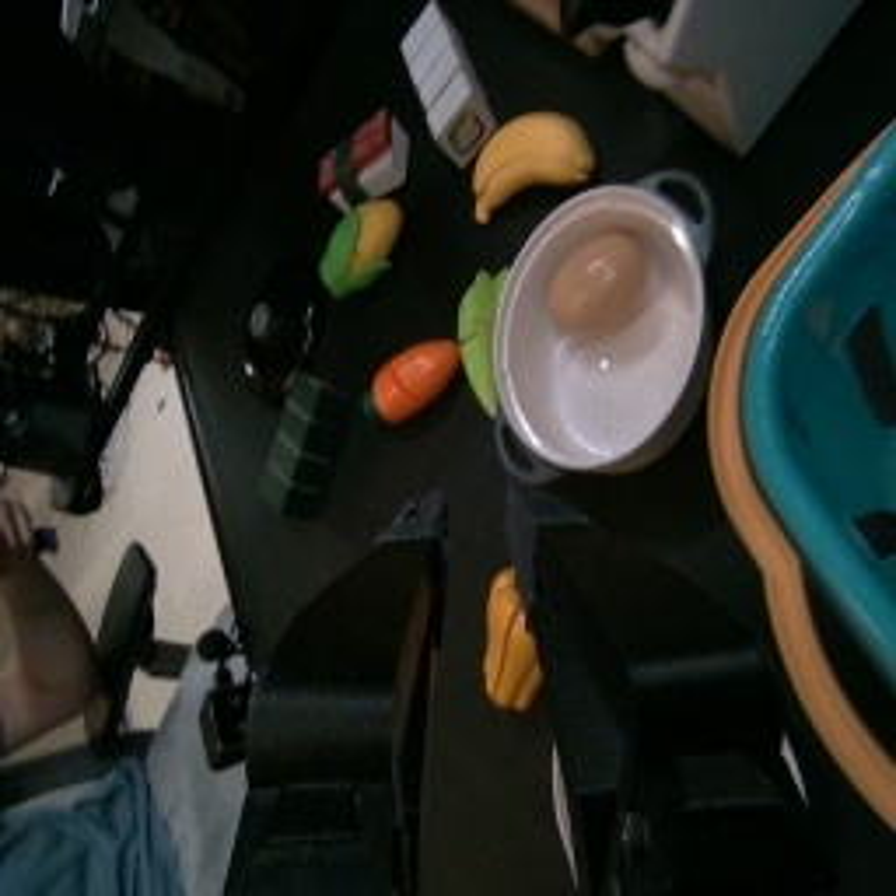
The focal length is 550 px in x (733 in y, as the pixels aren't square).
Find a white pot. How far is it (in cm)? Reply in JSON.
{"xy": [530, 379], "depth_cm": 34.2}
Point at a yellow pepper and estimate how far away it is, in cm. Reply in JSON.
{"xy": [516, 645], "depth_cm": 32.7}
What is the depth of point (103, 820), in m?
0.672
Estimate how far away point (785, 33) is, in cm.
27.0
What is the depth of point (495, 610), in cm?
33.8
